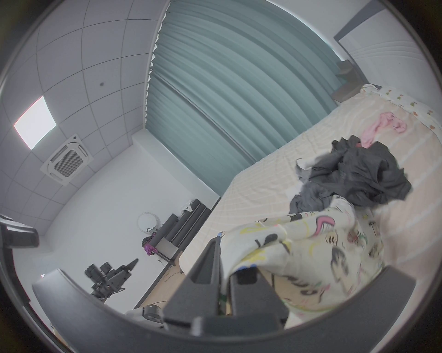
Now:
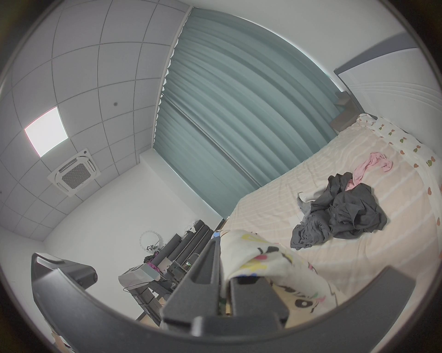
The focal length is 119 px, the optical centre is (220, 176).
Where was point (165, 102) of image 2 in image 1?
[155, 79]
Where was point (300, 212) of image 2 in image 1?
[299, 182]
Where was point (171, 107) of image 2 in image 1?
[161, 83]
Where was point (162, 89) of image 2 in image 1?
[151, 64]
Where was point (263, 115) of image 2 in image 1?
[259, 84]
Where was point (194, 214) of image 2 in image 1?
[191, 194]
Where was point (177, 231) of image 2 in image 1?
[174, 211]
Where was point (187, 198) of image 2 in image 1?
[183, 177]
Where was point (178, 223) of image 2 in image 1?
[174, 202]
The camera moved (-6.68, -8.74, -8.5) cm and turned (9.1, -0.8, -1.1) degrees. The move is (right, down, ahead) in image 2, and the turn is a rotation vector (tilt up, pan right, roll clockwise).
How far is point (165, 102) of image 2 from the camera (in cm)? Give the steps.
Match in image 1: (155, 79)
Lens distortion: too large to triangulate
Estimated depth ~ 200.9 cm
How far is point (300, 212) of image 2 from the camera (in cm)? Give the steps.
Match in image 1: (299, 182)
Lens distortion: too large to triangulate
Estimated depth ~ 56.5 cm
